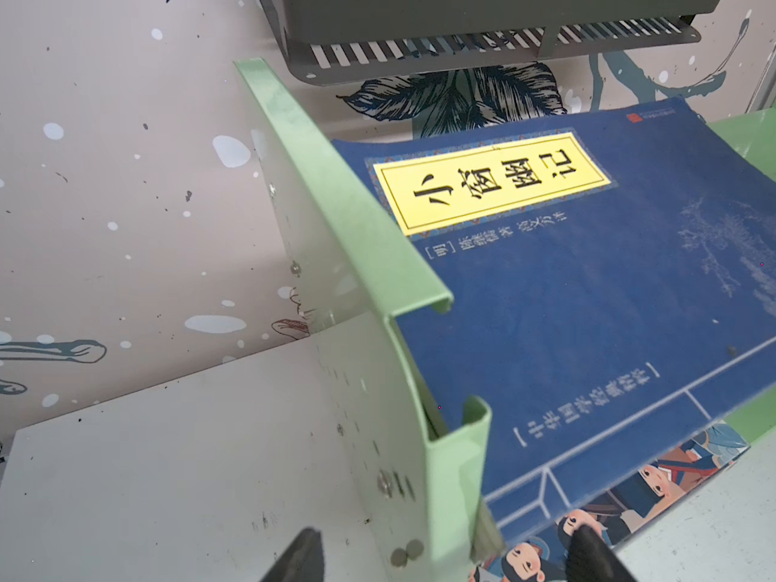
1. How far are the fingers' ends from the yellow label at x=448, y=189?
~10.8 centimeters
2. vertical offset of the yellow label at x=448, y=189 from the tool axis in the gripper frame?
up by 5.8 centimeters
